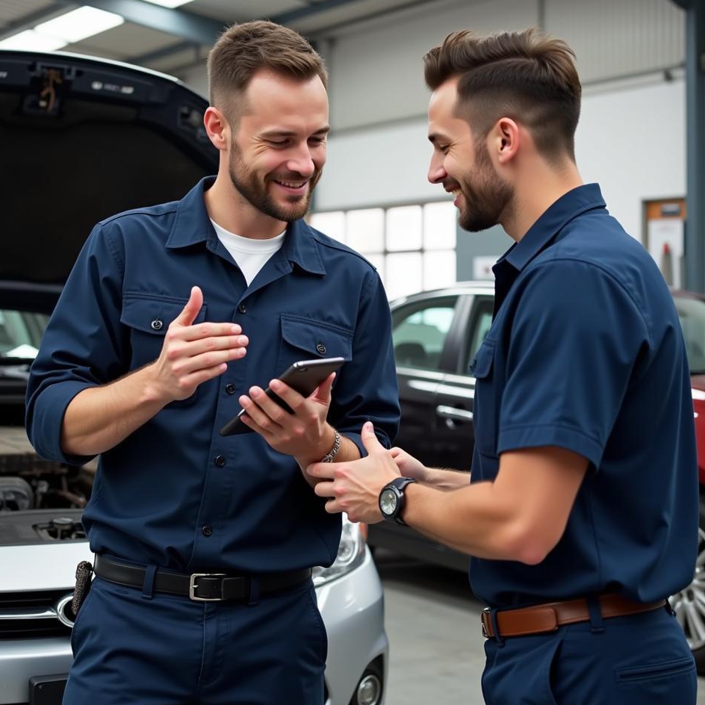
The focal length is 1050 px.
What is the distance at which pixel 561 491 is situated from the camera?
142 centimetres

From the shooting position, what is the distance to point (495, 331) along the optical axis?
157 centimetres

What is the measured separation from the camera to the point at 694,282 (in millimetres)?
10562

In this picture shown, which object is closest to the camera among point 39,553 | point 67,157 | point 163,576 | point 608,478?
point 608,478

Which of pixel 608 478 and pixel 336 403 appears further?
pixel 336 403

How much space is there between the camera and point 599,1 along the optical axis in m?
11.5

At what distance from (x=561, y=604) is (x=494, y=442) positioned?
0.84ft

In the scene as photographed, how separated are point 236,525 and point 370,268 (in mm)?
598

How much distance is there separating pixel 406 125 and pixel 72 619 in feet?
39.1

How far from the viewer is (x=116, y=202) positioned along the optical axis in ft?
11.1

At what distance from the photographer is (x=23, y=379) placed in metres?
3.59

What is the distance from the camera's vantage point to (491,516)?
4.69 ft

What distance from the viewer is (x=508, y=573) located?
160cm

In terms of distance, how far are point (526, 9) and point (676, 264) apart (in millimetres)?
3574

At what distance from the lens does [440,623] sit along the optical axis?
469cm

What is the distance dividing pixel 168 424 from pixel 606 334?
792mm

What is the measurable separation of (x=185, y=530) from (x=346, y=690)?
3.16ft

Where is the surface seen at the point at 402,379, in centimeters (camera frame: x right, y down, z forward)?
(25, 13, 512)

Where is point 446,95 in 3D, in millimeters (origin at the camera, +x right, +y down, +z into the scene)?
(149, -410, 1670)

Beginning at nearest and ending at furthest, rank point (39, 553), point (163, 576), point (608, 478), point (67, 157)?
point (608, 478)
point (163, 576)
point (39, 553)
point (67, 157)

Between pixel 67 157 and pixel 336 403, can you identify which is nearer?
pixel 336 403

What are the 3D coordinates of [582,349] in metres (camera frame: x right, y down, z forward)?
(0.31, 0.00, 1.40)

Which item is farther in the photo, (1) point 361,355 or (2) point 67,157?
(2) point 67,157
